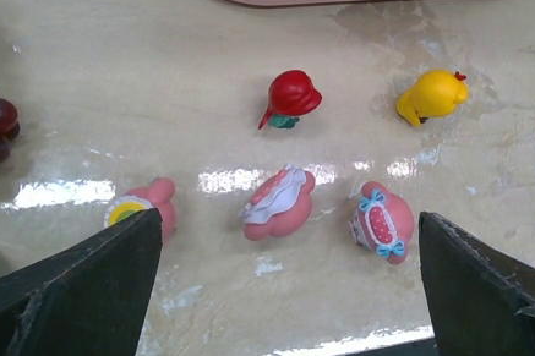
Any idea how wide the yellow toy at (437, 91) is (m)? 0.035 meters.
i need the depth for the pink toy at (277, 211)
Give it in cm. 29.5 centimeters.
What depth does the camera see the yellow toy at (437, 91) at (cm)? 35.6 centimeters.
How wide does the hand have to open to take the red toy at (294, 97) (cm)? 3.1 centimeters.
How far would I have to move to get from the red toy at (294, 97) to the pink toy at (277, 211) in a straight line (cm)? 8.2 centimeters.
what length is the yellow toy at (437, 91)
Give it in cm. 5.5 centimeters.
